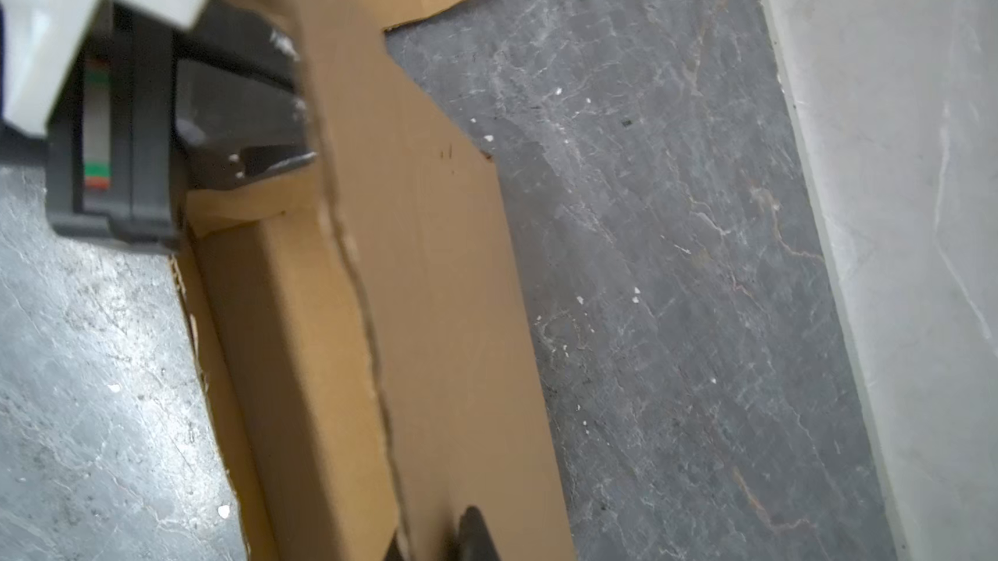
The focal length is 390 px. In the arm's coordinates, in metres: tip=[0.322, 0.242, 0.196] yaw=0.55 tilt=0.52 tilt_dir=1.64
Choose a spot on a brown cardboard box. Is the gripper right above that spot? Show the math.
Brown cardboard box: pixel (322, 449)
Going straight down, the gripper lands at: (438, 525)
Gap right in the picture ≈ -0.031 m
Gap up in the picture ≈ -0.042 m, after correcting for the viewing angle (in raw pixels, the point is above the landing spot)
Picture right, in the arm's axes = (cos(yaw), sin(yaw)) = (cos(0.55), sin(0.55)) = (0.853, 0.523)
Picture up, in the arm's axes = (-sin(yaw), cos(yaw)) = (-0.523, 0.853)
Move = gap right · picture right + gap up · picture up = -0.031 · (0.853, 0.523) + (-0.042) · (-0.523, 0.853) = (-0.004, -0.052) m
Goal = tip + move = (0.322, 0.242) + (-0.004, -0.052) = (0.318, 0.190) m
Length of the move = √((-0.004)² + (-0.052)²) = 0.052 m
Lined up (within 0.02 m)? 0.052 ≥ 0.02, so no
